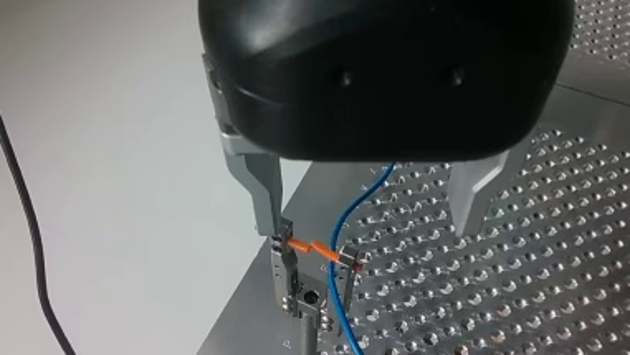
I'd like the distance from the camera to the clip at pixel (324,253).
17.6 cm
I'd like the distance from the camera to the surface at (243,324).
32.7 cm
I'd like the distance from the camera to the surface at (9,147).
28.0 cm
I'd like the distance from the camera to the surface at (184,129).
44.7 cm
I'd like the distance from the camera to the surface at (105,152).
43.0 cm
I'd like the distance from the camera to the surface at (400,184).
40.5 cm
